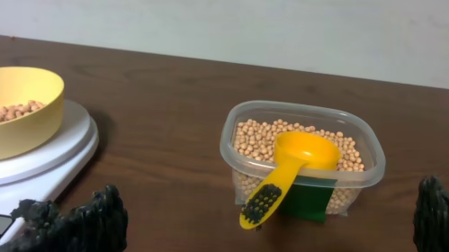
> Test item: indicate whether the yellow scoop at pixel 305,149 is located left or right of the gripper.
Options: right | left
right
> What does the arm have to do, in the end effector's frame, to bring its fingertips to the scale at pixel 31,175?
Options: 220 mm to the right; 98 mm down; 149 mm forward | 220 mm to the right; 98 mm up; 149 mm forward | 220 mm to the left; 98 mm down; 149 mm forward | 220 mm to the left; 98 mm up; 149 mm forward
220 mm to the left; 98 mm down; 149 mm forward
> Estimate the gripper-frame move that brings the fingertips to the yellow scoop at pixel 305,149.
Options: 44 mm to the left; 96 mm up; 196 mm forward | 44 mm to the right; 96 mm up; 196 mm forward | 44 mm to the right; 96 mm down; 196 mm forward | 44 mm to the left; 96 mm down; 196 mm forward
44 mm to the right; 96 mm down; 196 mm forward
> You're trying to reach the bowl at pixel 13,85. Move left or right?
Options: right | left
left
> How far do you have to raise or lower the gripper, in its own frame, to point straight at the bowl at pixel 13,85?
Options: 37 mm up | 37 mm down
37 mm down
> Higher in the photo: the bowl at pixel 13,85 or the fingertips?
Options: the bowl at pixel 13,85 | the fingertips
the bowl at pixel 13,85
